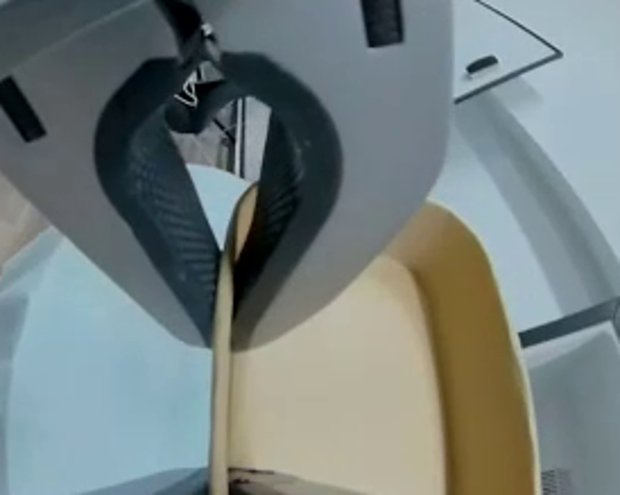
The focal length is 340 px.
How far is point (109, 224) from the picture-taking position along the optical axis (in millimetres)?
86

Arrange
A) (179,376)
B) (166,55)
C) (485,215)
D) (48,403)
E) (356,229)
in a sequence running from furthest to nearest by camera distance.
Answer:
(485,215) > (179,376) > (48,403) > (356,229) > (166,55)

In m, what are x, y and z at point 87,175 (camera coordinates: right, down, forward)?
(-0.055, -0.020, 0.075)

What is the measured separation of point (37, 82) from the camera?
0.201 feet

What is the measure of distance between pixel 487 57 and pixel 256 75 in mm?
1363

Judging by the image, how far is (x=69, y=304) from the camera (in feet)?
0.863

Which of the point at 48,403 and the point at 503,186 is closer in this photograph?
the point at 48,403

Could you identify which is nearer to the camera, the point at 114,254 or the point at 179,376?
the point at 114,254

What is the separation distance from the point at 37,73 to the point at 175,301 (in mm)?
78

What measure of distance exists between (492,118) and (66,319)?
1440mm

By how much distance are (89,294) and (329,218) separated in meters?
0.291

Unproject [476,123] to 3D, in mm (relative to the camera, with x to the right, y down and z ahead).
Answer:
(628, -467, 1270)

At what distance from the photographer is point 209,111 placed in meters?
1.336

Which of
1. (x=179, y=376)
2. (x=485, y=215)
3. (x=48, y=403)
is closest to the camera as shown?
(x=48, y=403)

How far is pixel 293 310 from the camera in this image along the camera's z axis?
11.6cm

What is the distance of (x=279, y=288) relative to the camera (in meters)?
0.109

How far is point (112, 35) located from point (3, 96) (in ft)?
0.100

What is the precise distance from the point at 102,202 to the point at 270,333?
7.2cm

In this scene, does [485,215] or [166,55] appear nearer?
[166,55]

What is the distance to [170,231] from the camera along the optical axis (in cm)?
9.9

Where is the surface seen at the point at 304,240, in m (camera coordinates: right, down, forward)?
(-0.002, -0.002, 0.102)

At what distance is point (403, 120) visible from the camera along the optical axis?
0.085 meters

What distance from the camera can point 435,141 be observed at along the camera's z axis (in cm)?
8.9
